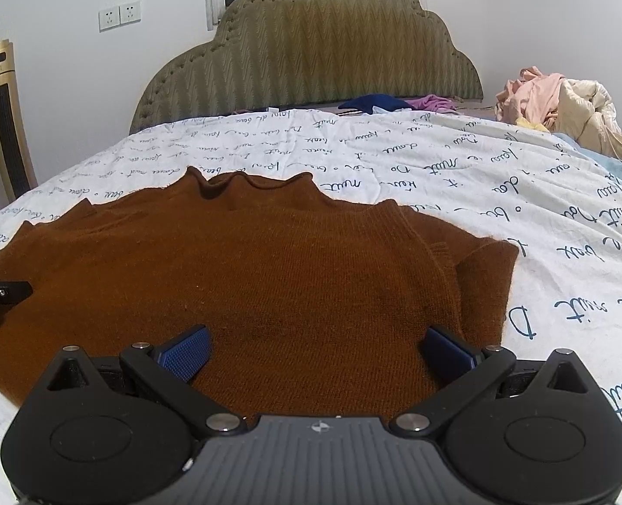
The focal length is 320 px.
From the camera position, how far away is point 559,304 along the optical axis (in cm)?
15.0

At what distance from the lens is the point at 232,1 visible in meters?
1.034

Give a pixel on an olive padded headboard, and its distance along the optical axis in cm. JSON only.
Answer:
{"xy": [305, 49], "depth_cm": 119.2}

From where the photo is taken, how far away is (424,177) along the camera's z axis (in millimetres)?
333

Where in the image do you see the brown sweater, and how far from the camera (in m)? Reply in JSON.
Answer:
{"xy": [258, 274], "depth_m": 0.184}

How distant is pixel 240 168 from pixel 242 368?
0.322 metres

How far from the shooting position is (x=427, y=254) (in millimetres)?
183

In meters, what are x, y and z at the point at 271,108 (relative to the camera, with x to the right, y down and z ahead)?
(-0.168, -0.604, 1.252)

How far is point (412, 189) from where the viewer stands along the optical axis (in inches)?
12.14

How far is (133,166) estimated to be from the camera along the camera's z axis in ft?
1.457

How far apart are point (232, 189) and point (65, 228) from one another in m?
0.187

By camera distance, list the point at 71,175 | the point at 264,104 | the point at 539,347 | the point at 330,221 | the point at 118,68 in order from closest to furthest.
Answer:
1. the point at 539,347
2. the point at 330,221
3. the point at 71,175
4. the point at 118,68
5. the point at 264,104

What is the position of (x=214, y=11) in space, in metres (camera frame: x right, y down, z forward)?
(-0.397, -0.975, 0.995)

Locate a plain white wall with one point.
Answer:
(539,6)

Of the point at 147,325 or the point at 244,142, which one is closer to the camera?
the point at 147,325

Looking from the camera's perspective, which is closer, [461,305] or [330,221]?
[461,305]

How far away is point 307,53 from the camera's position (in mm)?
1205

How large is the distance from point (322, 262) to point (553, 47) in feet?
7.132

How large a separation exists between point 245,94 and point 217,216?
43.59 inches

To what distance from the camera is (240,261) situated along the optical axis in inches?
7.78
